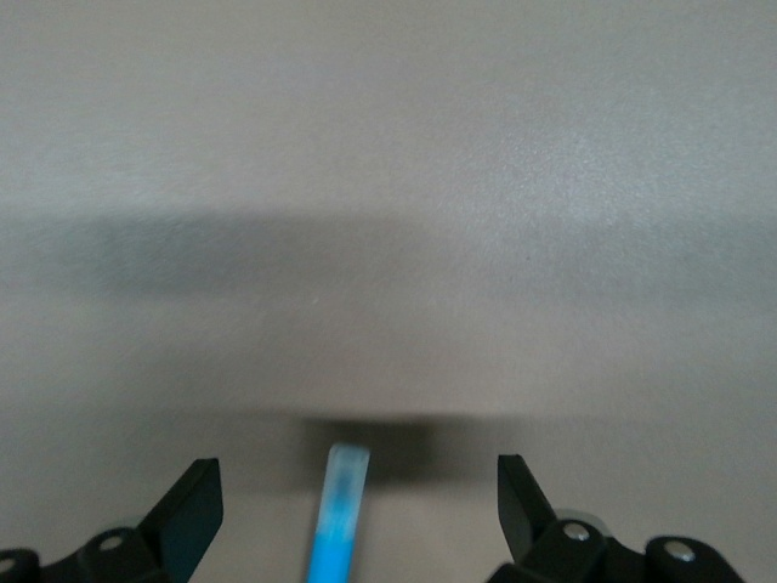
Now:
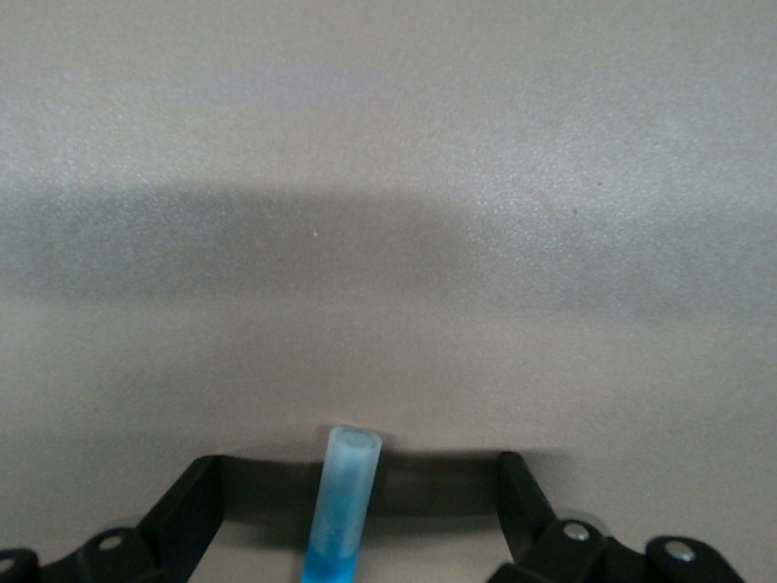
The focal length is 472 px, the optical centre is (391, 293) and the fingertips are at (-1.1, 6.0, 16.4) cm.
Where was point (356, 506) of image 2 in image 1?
[350, 506]
